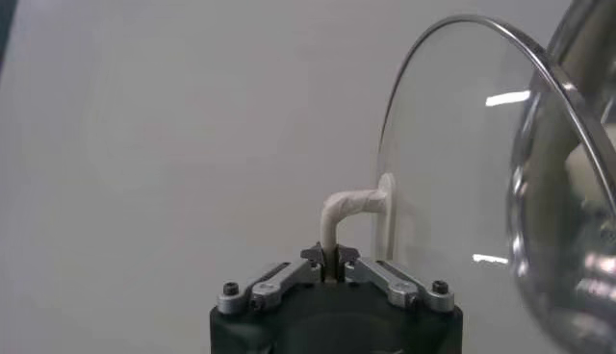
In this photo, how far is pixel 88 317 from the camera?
66.3 centimetres

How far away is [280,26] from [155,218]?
0.474m

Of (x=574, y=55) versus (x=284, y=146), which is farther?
(x=284, y=146)

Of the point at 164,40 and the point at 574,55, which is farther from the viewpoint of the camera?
the point at 164,40

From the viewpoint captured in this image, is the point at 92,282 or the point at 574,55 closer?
the point at 574,55

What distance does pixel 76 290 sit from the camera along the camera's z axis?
668 millimetres

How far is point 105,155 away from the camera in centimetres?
68.8

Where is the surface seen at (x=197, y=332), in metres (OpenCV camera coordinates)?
(-0.224, 0.308, 0.629)

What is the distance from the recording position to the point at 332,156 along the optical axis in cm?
60.5

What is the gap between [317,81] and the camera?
62.6 cm

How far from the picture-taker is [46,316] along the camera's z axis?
67.6cm

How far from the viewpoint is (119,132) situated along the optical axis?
2.258 feet

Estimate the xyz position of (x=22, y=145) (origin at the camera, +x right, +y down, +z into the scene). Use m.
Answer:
(-0.665, -0.075, 0.725)

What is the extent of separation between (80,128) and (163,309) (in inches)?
17.40

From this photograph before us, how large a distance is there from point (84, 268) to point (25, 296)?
0.158 m

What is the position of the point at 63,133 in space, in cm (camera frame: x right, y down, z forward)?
(-56.0, -10.2, 71.1)

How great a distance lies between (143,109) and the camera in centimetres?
68.2

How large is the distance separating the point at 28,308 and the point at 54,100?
0.465 m

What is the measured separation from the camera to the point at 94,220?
675mm

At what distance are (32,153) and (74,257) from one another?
0.266m

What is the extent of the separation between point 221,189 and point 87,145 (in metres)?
0.338
